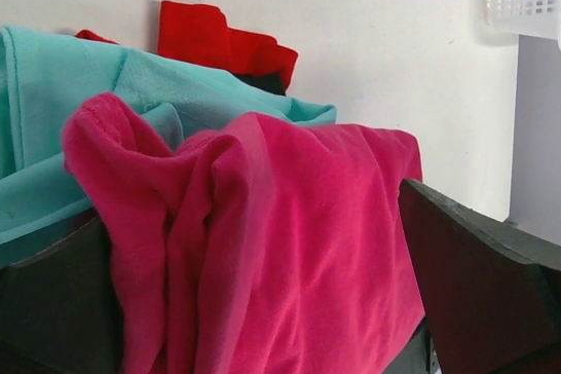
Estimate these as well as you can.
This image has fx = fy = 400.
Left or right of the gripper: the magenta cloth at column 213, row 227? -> left
